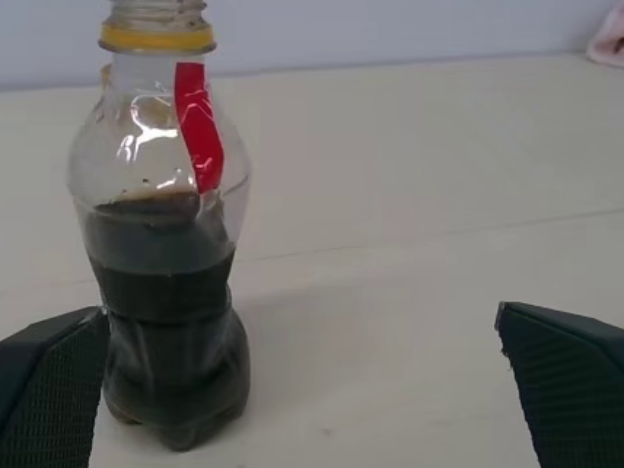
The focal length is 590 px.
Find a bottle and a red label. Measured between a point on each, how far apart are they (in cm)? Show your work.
Bottle: pixel (158, 159), depth ≈ 15.6 cm
Red label: pixel (193, 96), depth ≈ 15.6 cm
Difference across the image ≈ 1.9 cm
Depth difference = 15.6 − 15.6 = 0.0 cm
Straight-line distance = √(difference across the image² + depth difference²) = √(1.9² + 0.0²) = 1.9 cm
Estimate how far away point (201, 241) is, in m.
0.164
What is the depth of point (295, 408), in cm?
23.2
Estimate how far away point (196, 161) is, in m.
0.156
